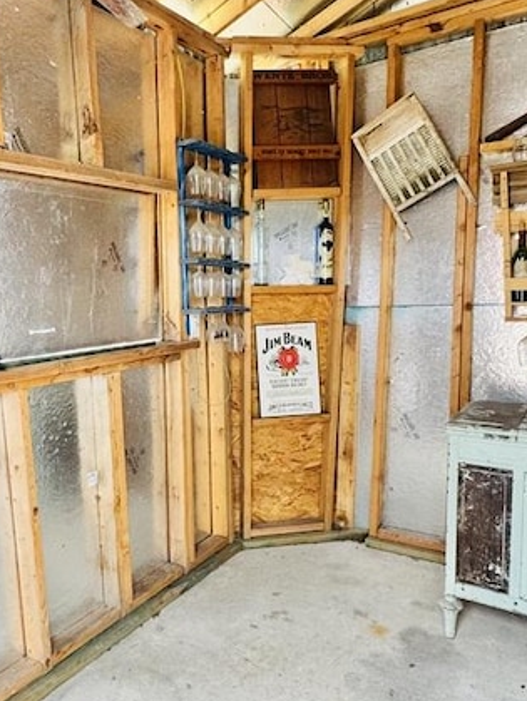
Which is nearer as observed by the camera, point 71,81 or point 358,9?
point 71,81

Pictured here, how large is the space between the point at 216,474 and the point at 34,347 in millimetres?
1482

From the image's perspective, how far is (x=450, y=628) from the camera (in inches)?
104

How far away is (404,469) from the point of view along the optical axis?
11.4 feet

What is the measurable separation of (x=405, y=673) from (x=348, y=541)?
116 centimetres

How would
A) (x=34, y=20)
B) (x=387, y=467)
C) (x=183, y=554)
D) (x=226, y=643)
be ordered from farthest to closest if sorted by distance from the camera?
(x=387, y=467) → (x=183, y=554) → (x=226, y=643) → (x=34, y=20)

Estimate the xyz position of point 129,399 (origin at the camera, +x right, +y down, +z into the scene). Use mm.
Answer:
(-653, 234, 2730)

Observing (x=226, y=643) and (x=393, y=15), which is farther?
(x=393, y=15)

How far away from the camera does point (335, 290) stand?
11.3 ft

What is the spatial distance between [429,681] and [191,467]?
1.37 meters

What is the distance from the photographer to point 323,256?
11.3 feet

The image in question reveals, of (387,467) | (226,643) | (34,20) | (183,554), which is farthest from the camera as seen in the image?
(387,467)

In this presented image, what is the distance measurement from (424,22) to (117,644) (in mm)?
3325

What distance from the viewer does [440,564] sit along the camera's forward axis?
10.8ft

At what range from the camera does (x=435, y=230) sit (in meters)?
3.31

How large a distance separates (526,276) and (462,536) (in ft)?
4.01

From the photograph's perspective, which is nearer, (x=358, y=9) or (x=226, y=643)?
(x=226, y=643)

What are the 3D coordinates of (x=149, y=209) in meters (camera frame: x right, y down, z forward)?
(-0.55, -0.66, 2.72)

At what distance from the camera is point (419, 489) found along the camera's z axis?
345 cm

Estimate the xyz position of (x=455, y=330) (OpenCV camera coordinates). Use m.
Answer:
(0.95, -0.10, 3.24)

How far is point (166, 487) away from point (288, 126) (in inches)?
81.0

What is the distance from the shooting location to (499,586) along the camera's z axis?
102 inches

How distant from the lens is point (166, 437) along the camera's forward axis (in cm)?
294
